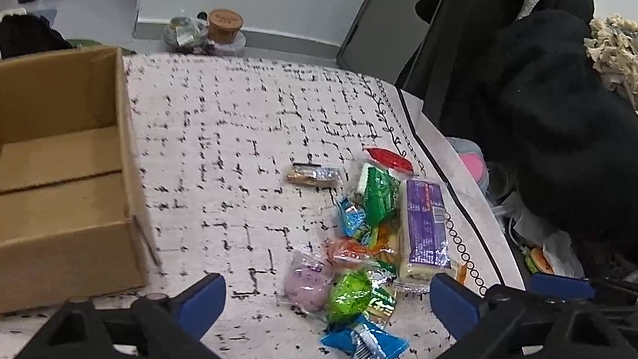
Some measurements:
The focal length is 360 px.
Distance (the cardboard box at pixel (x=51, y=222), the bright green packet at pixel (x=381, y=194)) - 31 cm
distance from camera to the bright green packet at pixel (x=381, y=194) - 33 cm
